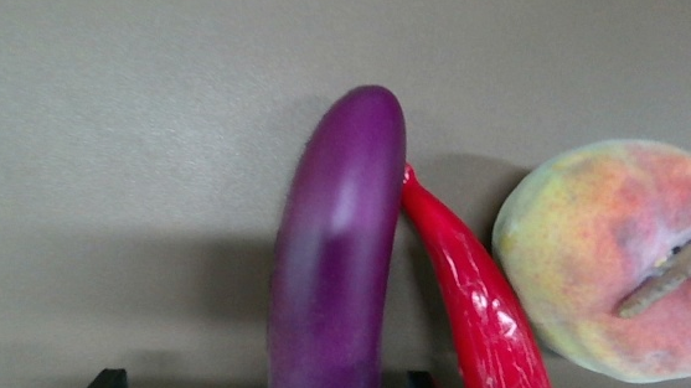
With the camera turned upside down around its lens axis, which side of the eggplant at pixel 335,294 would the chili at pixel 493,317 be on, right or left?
left
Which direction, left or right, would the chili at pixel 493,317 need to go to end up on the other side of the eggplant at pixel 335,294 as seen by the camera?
left
